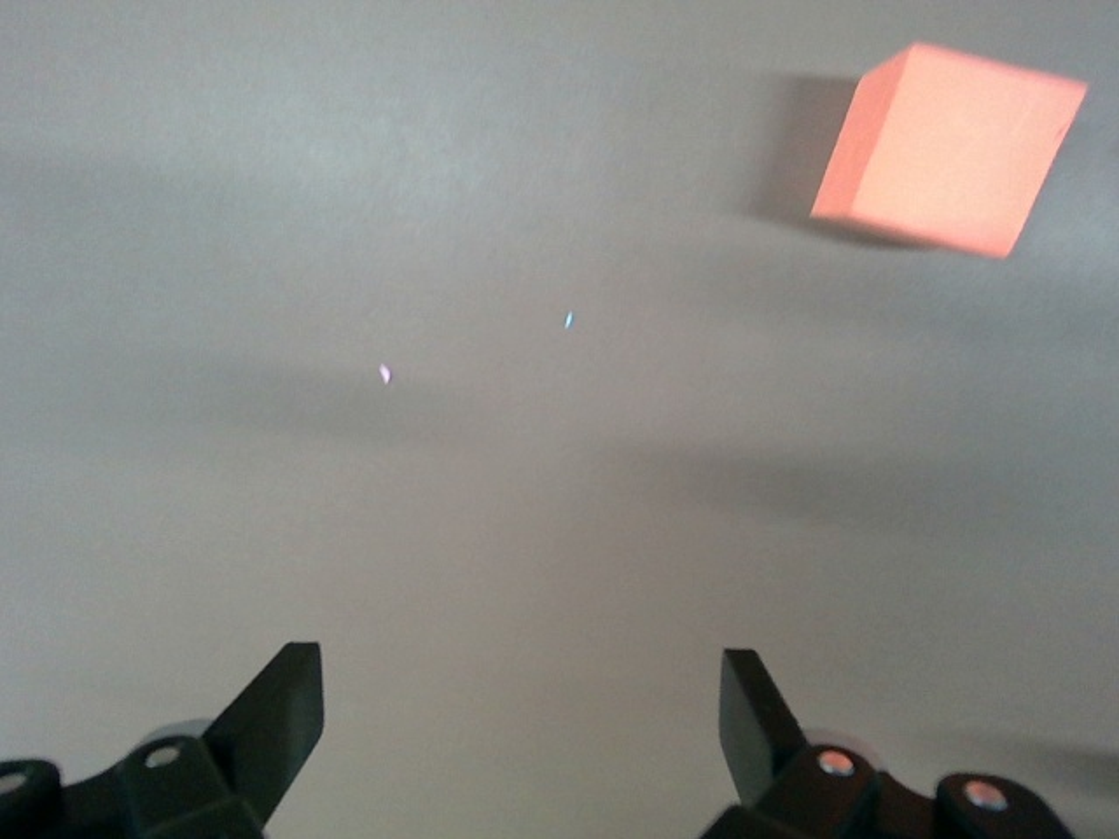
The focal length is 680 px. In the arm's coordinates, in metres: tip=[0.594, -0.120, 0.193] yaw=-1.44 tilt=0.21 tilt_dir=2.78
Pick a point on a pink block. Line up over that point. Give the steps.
Pink block: pixel (950, 138)
Spot straight below the gripper: (581, 445)
Gap right in the picture ≈ 0.139 m
Gap up in the picture ≈ 0.136 m
Picture right, in the arm's axes = (cos(yaw), sin(yaw)) = (cos(-1.44), sin(-1.44)) = (0.130, -0.991)
Picture up, in the arm's axes = (-sin(yaw), cos(yaw)) = (0.991, 0.130)
Move = gap right × picture right + gap up × picture up = 0.139 × (0.130, -0.991) + 0.136 × (0.991, 0.130) = (0.153, -0.120) m
New position = tip + move = (0.594, -0.120) + (0.153, -0.120) = (0.747, -0.240) m
Distance to move = √(0.153² + (-0.120)²) = 0.194 m
Lined up before the move (within 0.02 m)? 0.194 ≥ 0.02, so no
